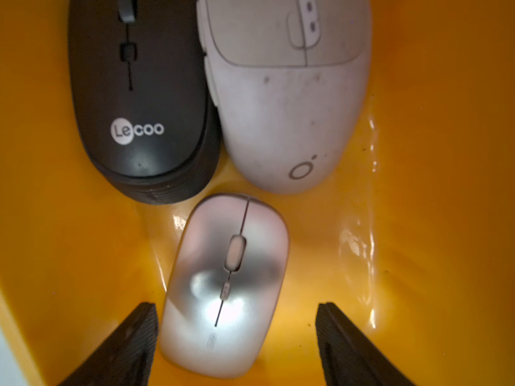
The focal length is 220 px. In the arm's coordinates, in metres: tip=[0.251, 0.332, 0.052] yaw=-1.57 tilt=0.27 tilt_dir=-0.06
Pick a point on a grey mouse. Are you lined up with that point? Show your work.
Grey mouse: at (224, 286)
Spot straight below the gripper: (242, 286)
Gap right in the image ≈ -0.010 m
Gap up in the image ≈ 0.000 m
Image right, in the arm's axes = (cos(yaw), sin(yaw)) = (cos(-1.57), sin(-1.57)) = (0.001, -1.000)
Image up, in the arm's axes = (-sin(yaw), cos(yaw)) = (1.000, 0.001)
Move = gap right · image right + gap up · image up = -0.010 · (0.001, -1.000) + 0.000 · (1.000, 0.001) = (0.000, 0.010) m
New position = tip + move = (0.251, 0.332) + (0.000, 0.010) = (0.251, 0.342) m
Distance to move = √(0.000² + 0.010²) = 0.010 m
Lined up (within 0.02 m)? 0.010 < 0.02, so yes
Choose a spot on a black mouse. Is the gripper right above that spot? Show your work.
Black mouse: at (147, 118)
Spot straight below the gripper: (242, 286)
Gap right in the image ≈ -0.040 m
Gap up in the image ≈ 0.078 m
Image right, in the arm's axes = (cos(yaw), sin(yaw)) = (cos(-1.57), sin(-1.57)) = (0.001, -1.000)
Image up, in the arm's axes = (-sin(yaw), cos(yaw)) = (1.000, 0.001)
Move = gap right · image right + gap up · image up = -0.040 · (0.001, -1.000) + 0.078 · (1.000, 0.001) = (0.078, 0.040) m
New position = tip + move = (0.251, 0.332) + (0.078, 0.040) = (0.329, 0.372) m
Distance to move = √(0.078² + 0.040²) = 0.088 m
Lined up (within 0.02 m)? 0.088 ≥ 0.02, so no
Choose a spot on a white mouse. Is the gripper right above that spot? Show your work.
White mouse: at (288, 51)
Spot straight below the gripper: (242, 286)
Gap right in the image ≈ 0.014 m
Gap up in the image ≈ 0.097 m
Image right, in the arm's axes = (cos(yaw), sin(yaw)) = (cos(-1.57), sin(-1.57)) = (0.001, -1.000)
Image up, in the arm's axes = (-sin(yaw), cos(yaw)) = (1.000, 0.001)
Move = gap right · image right + gap up · image up = 0.014 · (0.001, -1.000) + 0.097 · (1.000, 0.001) = (0.097, -0.014) m
New position = tip + move = (0.251, 0.332) + (0.097, -0.014) = (0.348, 0.318) m
Distance to move = √(0.097² + (-0.014)²) = 0.098 m
Lined up (within 0.02 m)? 0.098 ≥ 0.02, so no
